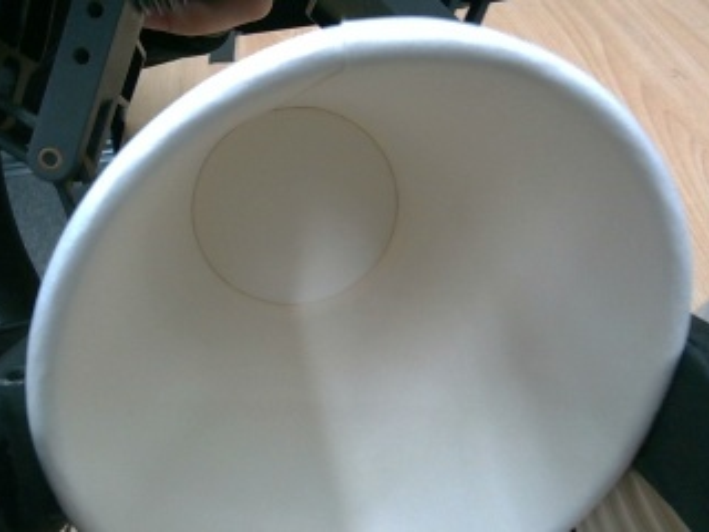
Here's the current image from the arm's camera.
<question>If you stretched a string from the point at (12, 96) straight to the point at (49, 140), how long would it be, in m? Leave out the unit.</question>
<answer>0.015</answer>
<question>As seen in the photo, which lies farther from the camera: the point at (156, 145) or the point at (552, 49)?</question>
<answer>point at (552, 49)</answer>
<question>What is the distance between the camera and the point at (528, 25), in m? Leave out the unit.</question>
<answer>0.403</answer>
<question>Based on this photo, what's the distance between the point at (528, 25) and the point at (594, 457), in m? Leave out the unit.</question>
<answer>0.409</answer>
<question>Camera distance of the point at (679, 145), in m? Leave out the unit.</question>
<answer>0.308</answer>
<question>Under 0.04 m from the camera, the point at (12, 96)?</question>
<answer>No.</answer>
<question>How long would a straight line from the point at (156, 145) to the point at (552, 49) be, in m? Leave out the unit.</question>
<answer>0.403</answer>
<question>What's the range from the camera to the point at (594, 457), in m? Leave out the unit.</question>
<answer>0.079</answer>
